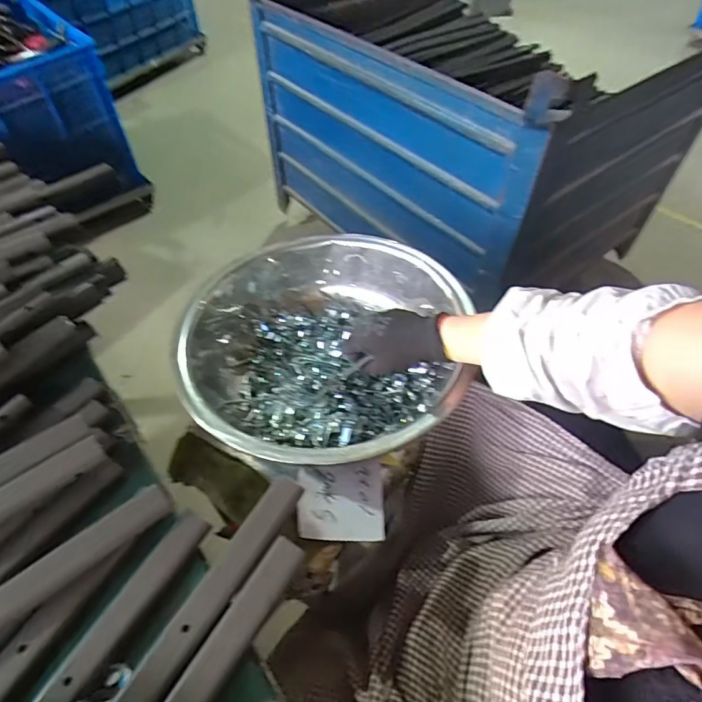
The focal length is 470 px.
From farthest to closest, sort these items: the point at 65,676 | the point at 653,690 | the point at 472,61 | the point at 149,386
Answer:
1. the point at 472,61
2. the point at 149,386
3. the point at 65,676
4. the point at 653,690

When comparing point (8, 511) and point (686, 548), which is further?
point (8, 511)

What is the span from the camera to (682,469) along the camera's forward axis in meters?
0.250

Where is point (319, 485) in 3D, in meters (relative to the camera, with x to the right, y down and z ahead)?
(-0.039, 0.164, 0.578)

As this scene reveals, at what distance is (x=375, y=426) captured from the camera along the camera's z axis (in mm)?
613

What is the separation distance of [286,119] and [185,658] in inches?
60.27

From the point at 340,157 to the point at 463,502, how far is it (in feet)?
3.565

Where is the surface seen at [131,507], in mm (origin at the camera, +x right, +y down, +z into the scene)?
(-186, 132, 400)

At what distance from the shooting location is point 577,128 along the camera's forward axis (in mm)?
901

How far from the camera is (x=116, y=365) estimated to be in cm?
141.6

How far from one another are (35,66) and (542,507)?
1.769 meters

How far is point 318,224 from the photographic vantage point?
188.7 centimetres

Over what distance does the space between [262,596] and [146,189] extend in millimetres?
1982

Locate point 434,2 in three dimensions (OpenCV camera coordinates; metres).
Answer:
(0.325, -1.358, 1.829)

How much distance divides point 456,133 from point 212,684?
1.021 meters

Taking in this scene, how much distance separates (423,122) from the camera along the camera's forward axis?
106.2cm

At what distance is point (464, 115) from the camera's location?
0.964 metres

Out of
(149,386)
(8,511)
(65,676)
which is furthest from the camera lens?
(149,386)

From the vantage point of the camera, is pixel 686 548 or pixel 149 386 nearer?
pixel 686 548

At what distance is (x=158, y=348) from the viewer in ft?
4.799

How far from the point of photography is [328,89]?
1.270 m

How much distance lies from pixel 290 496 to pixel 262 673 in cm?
13.0

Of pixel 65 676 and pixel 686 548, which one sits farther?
pixel 65 676
